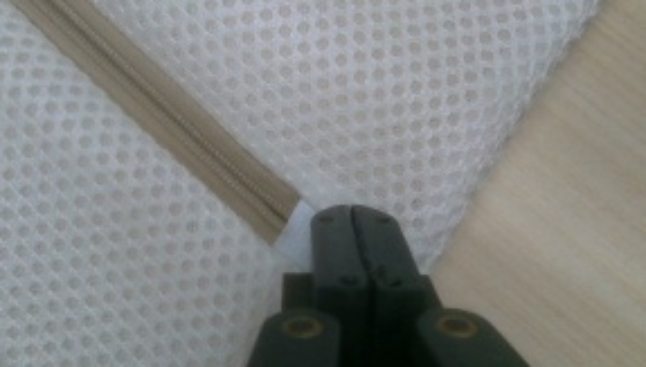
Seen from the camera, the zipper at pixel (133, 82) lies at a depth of 10.2 cm.
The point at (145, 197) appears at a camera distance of 9.6 cm.
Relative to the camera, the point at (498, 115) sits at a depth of 9.9 cm.
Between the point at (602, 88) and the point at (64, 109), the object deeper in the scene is the point at (602, 88).
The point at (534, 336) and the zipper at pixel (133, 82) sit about 10.5 cm from each other.
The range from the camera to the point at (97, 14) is 10.4 cm.
